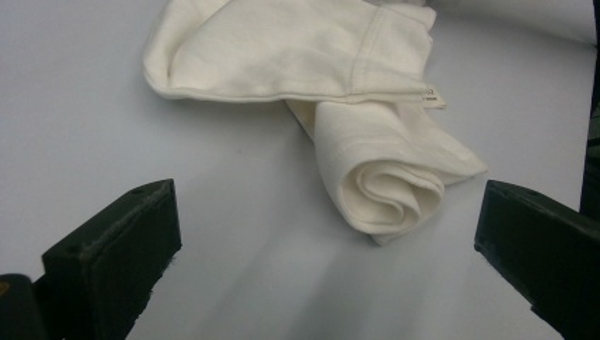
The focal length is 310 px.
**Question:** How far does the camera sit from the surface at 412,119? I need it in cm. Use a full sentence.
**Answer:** Seen from the camera, the surface at 412,119 lies at a depth of 18.4 centimeters.

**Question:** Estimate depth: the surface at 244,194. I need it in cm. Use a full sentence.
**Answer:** The range from the camera to the surface at 244,194 is 15.4 centimeters.

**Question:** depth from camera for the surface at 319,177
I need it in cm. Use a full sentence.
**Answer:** Measured from the camera, the surface at 319,177 is 16.6 centimeters away.

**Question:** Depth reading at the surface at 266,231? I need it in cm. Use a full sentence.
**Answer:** The z-distance from the camera to the surface at 266,231 is 14.5 centimeters.

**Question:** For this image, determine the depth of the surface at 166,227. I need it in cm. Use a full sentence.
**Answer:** The surface at 166,227 lies at roughly 8.1 centimeters from the camera.

